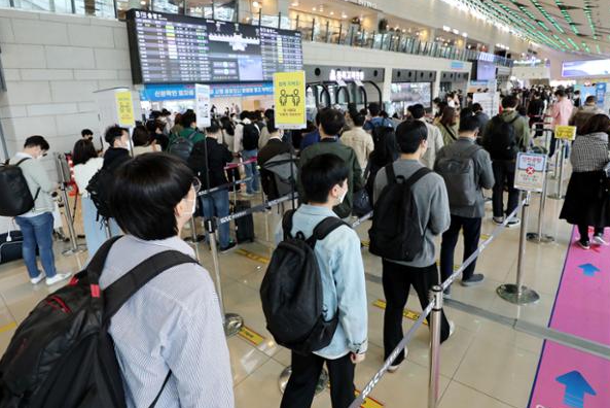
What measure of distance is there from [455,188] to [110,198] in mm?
2934

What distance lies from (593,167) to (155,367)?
4778mm

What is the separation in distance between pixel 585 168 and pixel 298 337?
13.5 ft

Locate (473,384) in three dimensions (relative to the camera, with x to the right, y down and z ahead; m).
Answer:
(1.19, 1.27, 2.66)

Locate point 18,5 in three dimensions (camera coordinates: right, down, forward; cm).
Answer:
(-507, -350, 685)

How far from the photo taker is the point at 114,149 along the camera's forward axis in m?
4.03

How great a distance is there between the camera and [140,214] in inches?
42.3

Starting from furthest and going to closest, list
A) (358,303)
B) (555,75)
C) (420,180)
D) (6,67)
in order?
(555,75) → (6,67) → (420,180) → (358,303)

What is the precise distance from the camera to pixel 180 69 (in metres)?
8.69

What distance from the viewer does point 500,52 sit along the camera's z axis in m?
36.2

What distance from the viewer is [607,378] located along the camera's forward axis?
105 inches

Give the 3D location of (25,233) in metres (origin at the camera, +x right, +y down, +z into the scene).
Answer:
(-3.12, 0.33, 4.31)

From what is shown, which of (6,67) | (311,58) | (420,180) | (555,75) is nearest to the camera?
(420,180)

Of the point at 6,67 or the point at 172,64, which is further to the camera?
the point at 172,64

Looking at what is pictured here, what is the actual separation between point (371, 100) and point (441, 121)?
1250 cm

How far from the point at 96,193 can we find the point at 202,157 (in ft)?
4.57

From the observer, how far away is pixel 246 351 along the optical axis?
3143 mm

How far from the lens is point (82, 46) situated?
7.65 meters

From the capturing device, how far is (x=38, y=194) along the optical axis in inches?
162

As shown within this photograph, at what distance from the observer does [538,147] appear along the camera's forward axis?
558 cm

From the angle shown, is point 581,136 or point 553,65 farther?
point 553,65

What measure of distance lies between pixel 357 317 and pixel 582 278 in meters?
3.61

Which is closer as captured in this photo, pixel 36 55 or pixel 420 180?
pixel 420 180
